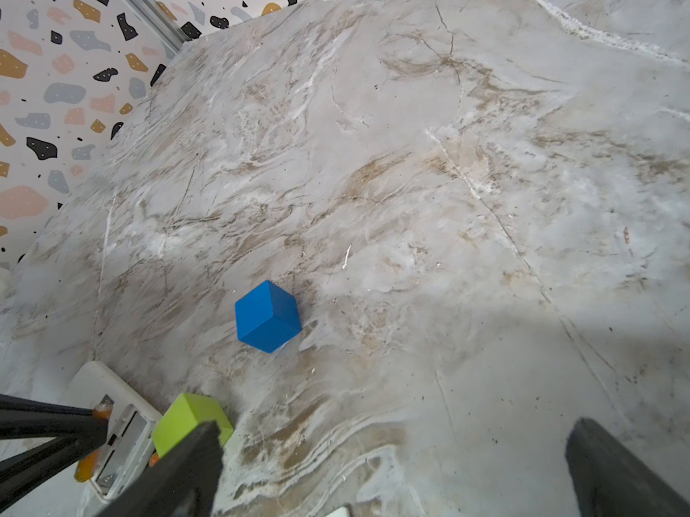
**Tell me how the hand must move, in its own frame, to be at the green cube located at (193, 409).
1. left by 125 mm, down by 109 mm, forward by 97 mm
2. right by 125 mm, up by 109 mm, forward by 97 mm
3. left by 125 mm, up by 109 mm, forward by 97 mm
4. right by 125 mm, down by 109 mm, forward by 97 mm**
1

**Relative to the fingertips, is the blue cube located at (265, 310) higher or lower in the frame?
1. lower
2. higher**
2

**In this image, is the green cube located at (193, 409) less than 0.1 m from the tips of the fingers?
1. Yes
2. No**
2

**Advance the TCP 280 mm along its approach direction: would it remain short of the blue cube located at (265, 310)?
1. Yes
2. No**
2

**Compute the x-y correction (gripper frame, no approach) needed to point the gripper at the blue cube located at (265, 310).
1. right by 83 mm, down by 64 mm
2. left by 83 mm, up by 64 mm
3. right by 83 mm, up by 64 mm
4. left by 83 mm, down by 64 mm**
4

